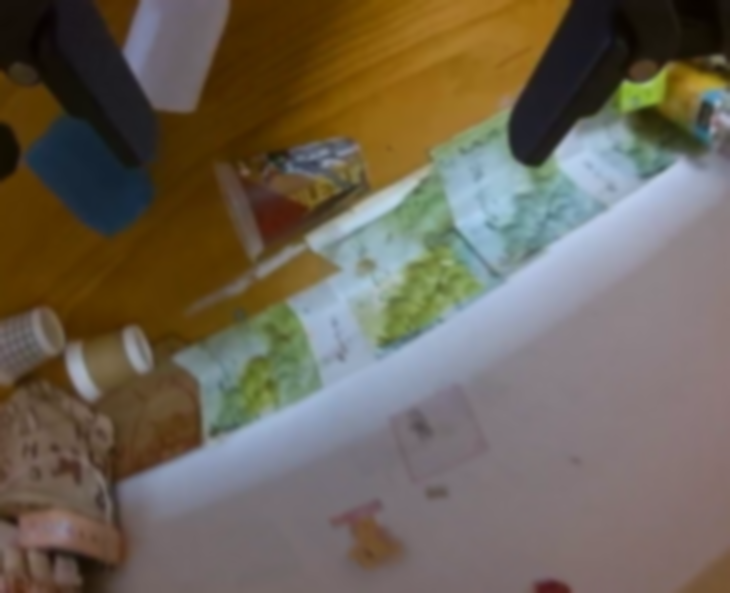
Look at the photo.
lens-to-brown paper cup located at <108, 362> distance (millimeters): 374
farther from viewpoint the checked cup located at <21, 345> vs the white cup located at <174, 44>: checked cup
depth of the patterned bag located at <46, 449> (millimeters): 358
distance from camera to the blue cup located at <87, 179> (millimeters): 250
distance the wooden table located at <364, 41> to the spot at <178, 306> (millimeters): 323
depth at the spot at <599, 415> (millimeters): 304
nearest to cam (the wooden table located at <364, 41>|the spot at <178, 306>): wooden table located at <364, 41>
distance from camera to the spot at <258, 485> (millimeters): 384
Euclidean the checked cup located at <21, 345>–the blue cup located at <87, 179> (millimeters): 204
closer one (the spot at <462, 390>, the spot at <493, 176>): spot at <462, 390>
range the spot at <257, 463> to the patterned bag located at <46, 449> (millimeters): 253
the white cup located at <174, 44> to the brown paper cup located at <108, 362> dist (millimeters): 312
